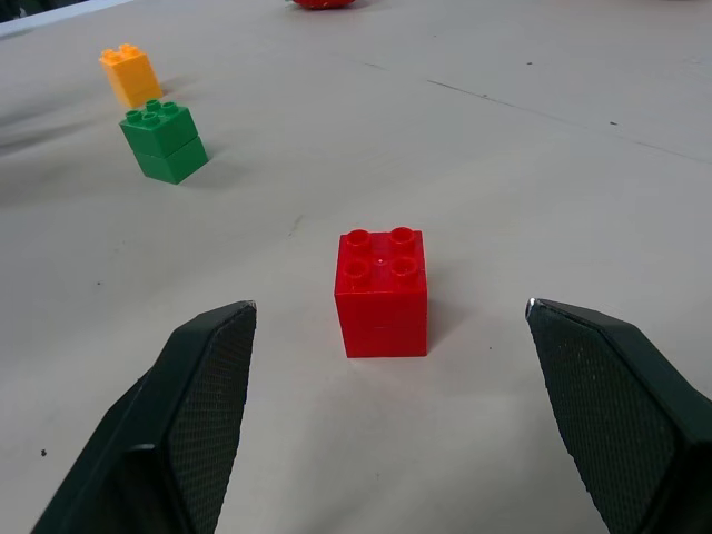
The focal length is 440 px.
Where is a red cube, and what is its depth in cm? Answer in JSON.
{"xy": [382, 292], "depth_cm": 14.0}
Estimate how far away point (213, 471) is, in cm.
7.1
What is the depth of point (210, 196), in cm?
25.6
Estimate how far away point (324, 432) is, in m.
0.139
